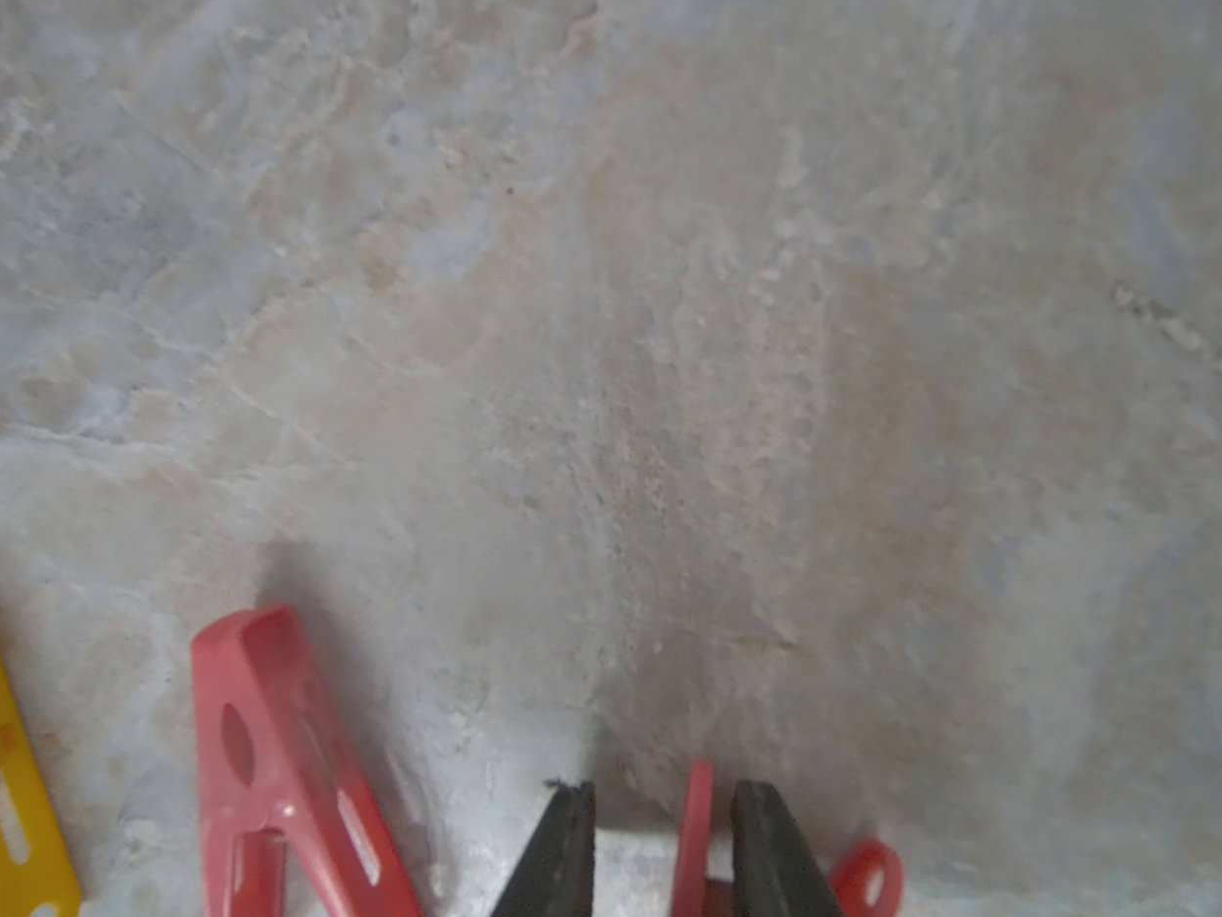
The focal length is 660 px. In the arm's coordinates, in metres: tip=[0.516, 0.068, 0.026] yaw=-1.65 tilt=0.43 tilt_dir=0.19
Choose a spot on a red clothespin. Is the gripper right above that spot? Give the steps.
Red clothespin: at (697, 831)
Going straight down, the gripper lands at: (666, 814)
Gap right in the image ≈ 0.005 m
Gap up in the image ≈ -0.001 m
Image right, in the arm's axes = (cos(yaw), sin(yaw)) = (cos(-1.65), sin(-1.65)) = (-0.079, -0.997)
Image up, in the arm's axes = (-sin(yaw), cos(yaw)) = (0.997, -0.079)
Move = gap right × image right + gap up × image up = 0.005 × (-0.079, -0.997) + (-0.001) × (0.997, -0.079) = (-0.001, -0.005) m
Goal = tip + move = (0.516, 0.068) + (-0.001, -0.005) = (0.515, 0.063) m
Length of the move = √((-0.001)² + (-0.005)²) = 0.005 m
Lined up (within 0.02 m)? 0.005 < 0.02, so yes
